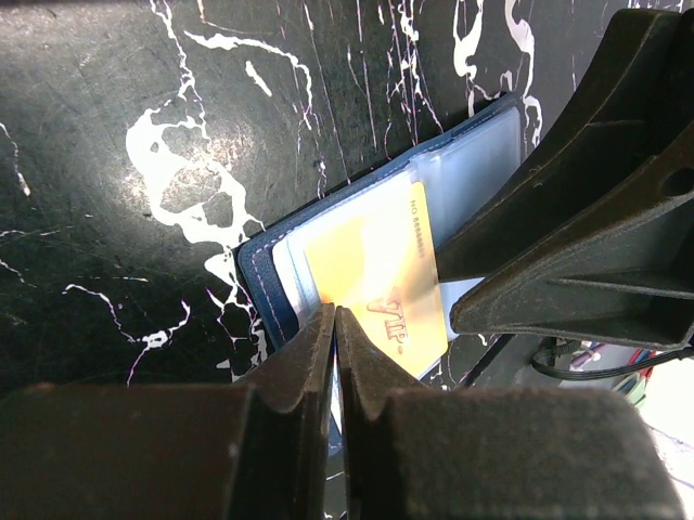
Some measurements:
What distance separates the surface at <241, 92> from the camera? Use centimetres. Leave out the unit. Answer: 11.5
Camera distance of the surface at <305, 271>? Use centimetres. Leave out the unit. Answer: 14.1
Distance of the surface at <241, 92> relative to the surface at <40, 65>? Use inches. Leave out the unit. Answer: 1.8
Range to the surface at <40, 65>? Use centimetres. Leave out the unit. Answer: 8.5
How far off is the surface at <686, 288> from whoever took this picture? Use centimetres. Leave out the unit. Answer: 14.0
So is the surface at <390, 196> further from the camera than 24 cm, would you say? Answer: no
